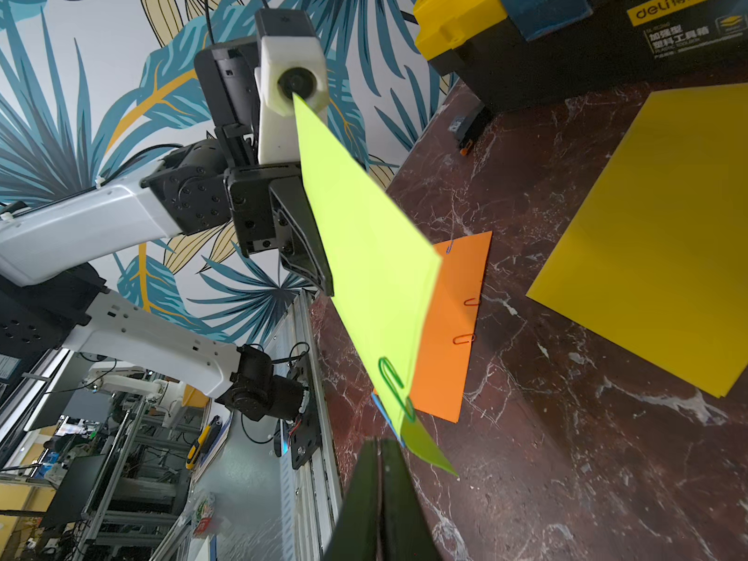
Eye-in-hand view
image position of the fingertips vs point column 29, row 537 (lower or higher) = higher
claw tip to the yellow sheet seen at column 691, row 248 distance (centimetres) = 27.3
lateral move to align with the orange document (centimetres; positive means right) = 8.3
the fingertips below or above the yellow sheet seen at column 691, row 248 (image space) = below
